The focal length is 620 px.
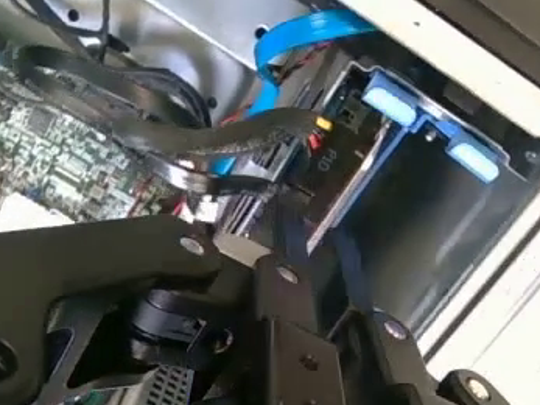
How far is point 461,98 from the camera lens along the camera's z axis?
7.26 inches

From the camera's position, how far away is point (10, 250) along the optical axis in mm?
88

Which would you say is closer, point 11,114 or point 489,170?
point 489,170

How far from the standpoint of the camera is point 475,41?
0.553 ft

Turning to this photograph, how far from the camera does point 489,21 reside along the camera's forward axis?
0.547 feet

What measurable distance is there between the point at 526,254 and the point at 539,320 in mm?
46

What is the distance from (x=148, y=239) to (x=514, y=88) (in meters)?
0.12

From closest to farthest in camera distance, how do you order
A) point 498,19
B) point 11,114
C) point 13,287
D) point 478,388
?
point 13,287
point 478,388
point 498,19
point 11,114

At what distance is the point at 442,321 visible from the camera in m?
0.20

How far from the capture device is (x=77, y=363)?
0.10 metres

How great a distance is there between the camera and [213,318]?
11.0 centimetres

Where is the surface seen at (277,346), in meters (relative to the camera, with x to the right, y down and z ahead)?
(0.001, 0.022, 0.093)

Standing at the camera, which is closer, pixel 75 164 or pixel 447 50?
pixel 447 50

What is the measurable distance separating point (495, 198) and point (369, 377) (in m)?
0.12

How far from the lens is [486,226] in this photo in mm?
205

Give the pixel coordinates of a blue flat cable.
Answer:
(294, 38)

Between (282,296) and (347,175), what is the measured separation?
0.306 ft

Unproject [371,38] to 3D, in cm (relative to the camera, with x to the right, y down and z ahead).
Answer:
(3.0, -4.8, 18.5)
